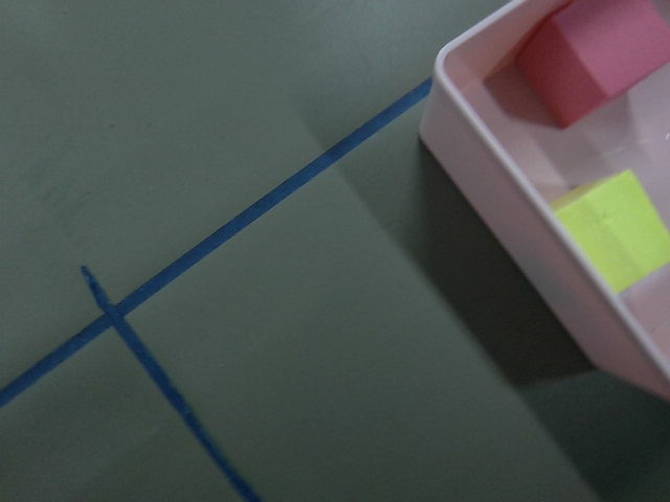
Between point (503, 263) and point (450, 97), the lens is nearest to point (450, 97).
The distance from point (205, 33) to point (461, 17) is 19cm.
The segment joining point (450, 97) and point (68, 237) has a length of 27cm.
The distance from the camera to point (68, 237) comes out to 34cm.
The estimated depth of point (148, 113) from the camera is 35cm.
The range from the camera to point (205, 33) is 36cm.
The distance from the camera to point (461, 17) is 36cm.
